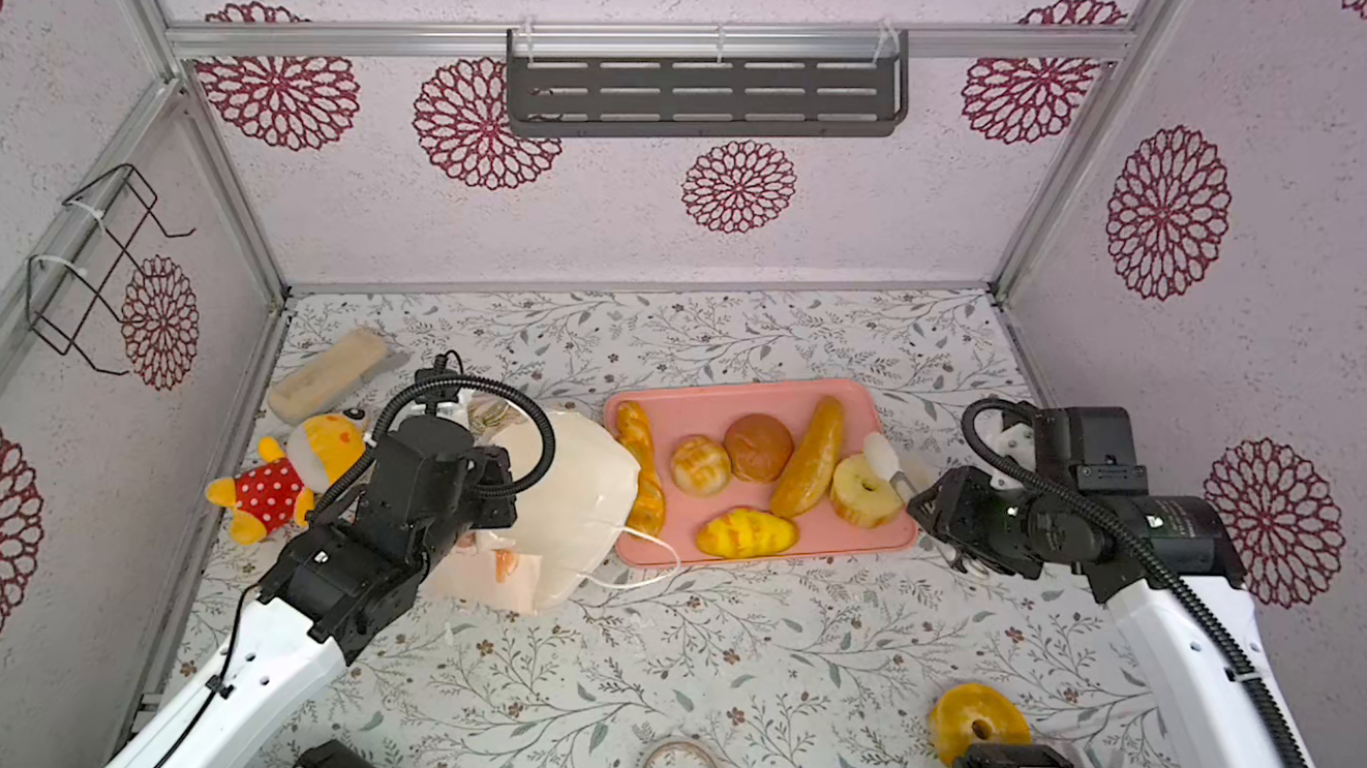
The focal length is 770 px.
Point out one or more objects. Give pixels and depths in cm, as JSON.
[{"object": "small round glazed bun", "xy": [699, 465], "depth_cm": 98.2}, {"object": "round orange fake bun", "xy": [759, 448], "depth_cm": 99.0}, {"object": "yellow fake croissant", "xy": [734, 531], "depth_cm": 92.9}, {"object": "pink plastic tray", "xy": [678, 415], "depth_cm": 108.7}]
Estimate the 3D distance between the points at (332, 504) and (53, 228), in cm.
48.0
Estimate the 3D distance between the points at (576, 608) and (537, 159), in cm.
61.7
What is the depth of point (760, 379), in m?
1.130
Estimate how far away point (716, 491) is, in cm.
98.9
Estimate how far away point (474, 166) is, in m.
1.116
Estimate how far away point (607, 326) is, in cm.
119.7
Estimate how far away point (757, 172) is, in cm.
113.4
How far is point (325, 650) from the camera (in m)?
0.493
